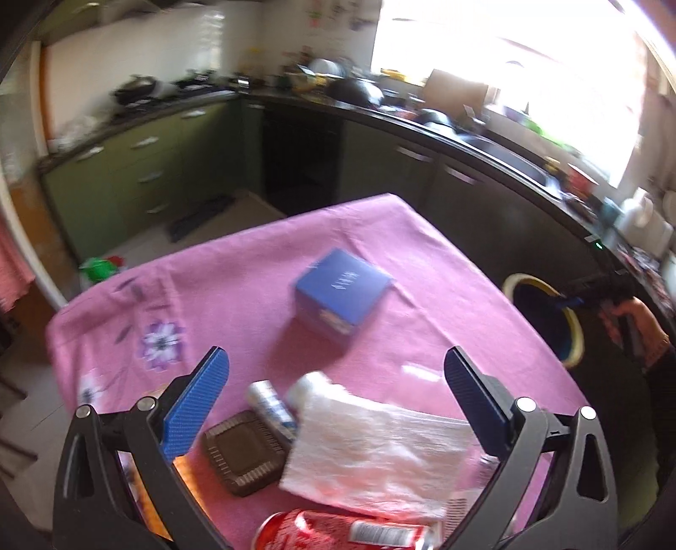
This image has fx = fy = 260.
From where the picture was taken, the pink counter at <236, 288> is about 30.1 cm away.
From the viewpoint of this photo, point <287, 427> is 17.7 cm away.
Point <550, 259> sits 57.2 cm from the camera.
